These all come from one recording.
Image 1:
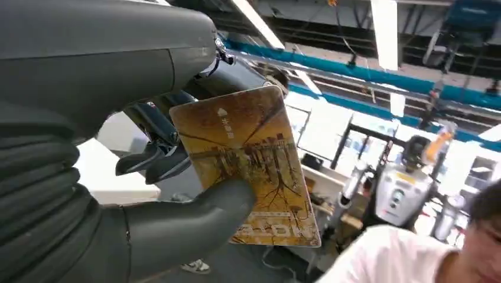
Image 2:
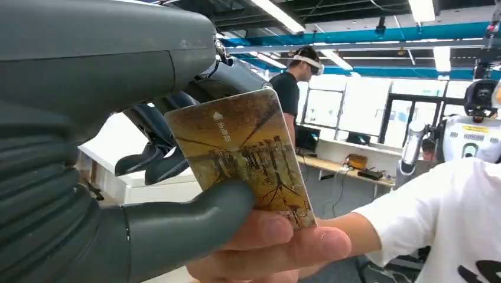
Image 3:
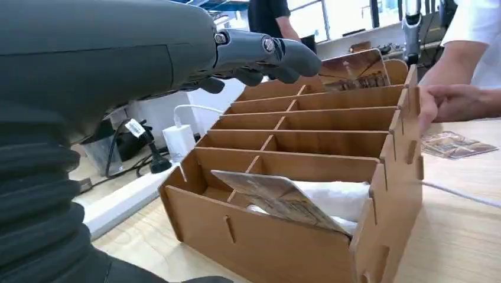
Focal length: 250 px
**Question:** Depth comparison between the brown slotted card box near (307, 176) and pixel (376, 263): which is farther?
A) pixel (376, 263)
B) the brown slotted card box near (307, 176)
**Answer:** B)

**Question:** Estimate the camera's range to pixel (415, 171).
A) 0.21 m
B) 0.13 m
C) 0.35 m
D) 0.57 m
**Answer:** A)

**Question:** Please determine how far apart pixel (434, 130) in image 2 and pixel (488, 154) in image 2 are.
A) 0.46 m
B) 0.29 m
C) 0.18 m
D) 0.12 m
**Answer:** B)

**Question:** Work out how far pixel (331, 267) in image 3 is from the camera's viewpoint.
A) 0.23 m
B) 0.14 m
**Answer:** B)

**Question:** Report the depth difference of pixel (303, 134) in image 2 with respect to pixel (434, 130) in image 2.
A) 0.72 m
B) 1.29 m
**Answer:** B)

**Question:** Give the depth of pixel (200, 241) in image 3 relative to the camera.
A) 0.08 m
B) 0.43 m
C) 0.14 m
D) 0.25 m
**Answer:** D)

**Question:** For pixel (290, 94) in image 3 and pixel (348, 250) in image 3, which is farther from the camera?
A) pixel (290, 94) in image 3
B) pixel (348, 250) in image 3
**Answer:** A)

